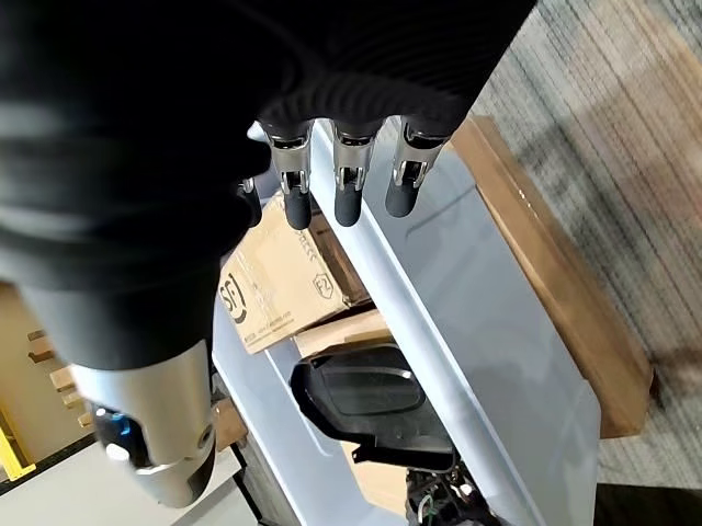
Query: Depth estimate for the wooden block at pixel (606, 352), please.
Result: 42.8 cm
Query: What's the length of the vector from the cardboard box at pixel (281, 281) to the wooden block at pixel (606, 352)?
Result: 40.6 cm
